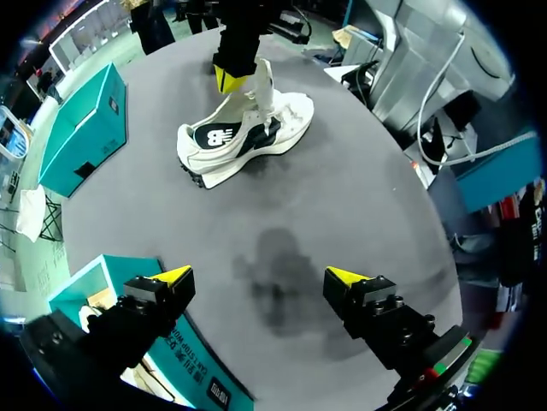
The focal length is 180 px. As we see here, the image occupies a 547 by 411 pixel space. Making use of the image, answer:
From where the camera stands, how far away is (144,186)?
1.048ft

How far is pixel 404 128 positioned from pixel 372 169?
54.5 cm

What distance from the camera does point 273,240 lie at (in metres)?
0.303

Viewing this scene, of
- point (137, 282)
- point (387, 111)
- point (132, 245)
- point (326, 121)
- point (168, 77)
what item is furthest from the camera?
point (387, 111)

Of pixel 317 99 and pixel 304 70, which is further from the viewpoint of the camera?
pixel 304 70

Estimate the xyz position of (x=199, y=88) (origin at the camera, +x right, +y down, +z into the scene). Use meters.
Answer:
(-0.189, -0.322, 0.401)

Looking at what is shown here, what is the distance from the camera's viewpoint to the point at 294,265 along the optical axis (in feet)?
0.962

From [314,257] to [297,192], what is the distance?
120 mm

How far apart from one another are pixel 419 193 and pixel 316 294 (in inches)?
14.15

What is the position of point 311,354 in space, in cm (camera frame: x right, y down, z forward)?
(8.2, 27.9, 24.4)

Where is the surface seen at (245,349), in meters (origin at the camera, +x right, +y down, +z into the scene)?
(-0.039, 0.258, 0.246)

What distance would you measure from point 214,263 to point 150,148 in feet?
0.980

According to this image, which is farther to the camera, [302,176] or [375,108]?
[375,108]

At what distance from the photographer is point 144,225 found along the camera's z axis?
11.72 inches

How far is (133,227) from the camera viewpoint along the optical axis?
295 millimetres

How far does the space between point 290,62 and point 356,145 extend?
0.360 meters

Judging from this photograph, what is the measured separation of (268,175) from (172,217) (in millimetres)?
199

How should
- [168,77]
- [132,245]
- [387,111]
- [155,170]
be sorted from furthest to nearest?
[387,111] > [168,77] > [155,170] > [132,245]

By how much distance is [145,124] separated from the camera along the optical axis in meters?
0.365

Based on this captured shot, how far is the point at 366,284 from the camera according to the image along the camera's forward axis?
2.72 inches

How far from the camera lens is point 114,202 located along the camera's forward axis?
30.6 centimetres

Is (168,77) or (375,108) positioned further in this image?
(375,108)

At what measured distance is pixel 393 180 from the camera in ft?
1.138
